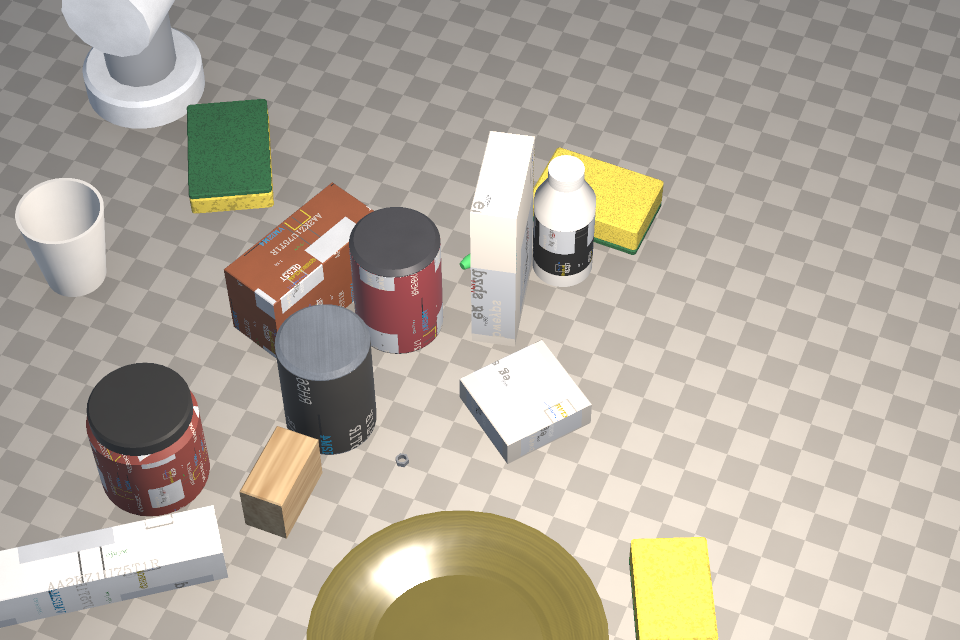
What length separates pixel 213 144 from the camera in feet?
5.681

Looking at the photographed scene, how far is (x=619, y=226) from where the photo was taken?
5.453 feet

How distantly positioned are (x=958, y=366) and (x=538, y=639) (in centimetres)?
43.8

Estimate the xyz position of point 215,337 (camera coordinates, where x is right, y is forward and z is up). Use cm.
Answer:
(-22.4, 163.0, -1.5)

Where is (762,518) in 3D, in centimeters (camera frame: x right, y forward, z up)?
(22.2, 151.7, -15.6)

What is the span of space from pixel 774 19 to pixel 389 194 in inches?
16.88

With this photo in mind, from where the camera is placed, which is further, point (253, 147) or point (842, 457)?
point (253, 147)

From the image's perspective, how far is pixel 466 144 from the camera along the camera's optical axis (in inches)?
69.50

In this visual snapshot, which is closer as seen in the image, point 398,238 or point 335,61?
point 398,238

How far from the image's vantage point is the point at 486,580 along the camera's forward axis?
4.855ft

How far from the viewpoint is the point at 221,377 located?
160.5cm

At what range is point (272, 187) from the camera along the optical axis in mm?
1721

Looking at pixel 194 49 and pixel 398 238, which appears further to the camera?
pixel 194 49

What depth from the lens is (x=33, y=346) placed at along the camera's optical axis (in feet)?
5.334

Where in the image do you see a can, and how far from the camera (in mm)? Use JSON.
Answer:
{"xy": [327, 376], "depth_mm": 1471}

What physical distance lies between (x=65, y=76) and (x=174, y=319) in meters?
0.320

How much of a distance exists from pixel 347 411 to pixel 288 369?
0.212ft

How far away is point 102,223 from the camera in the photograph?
1613mm
